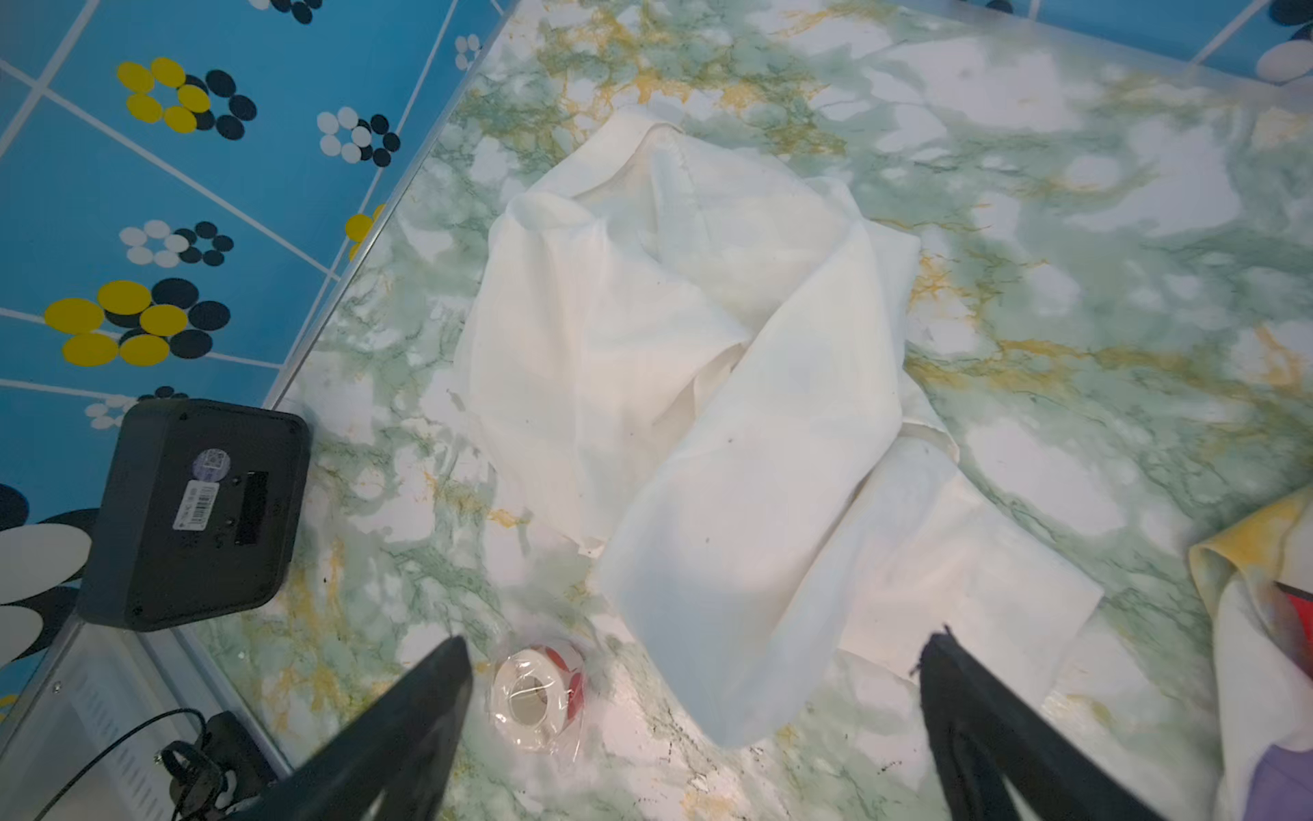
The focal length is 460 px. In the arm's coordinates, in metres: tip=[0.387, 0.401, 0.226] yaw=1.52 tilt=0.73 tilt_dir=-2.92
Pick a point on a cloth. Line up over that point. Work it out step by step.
Cloth: pixel (690, 395)
Where the gripper would land: (747, 583)
Offset right in the picture: about -0.028 m
Offset up in the picture: about 0.085 m
Picture right, in the arm's axes = (cos(yaw), sin(yaw)) = (cos(1.52), sin(1.52)) = (0.051, 0.999)
Picture up, in the arm's axes = (-sin(yaw), cos(yaw)) = (-0.999, 0.051)
Move = offset right * picture right + offset up * picture up = -0.028 * (0.051, 0.999) + 0.085 * (-0.999, 0.051) = (-0.086, -0.024) m
Target = tip + move = (0.387, 0.401) + (-0.086, -0.024) = (0.301, 0.377) m
Distance to move = sqrt((-0.086)^2 + (-0.024)^2) = 0.089 m
Lined up before the move (within 0.02 m)? 0.089 >= 0.02, so no
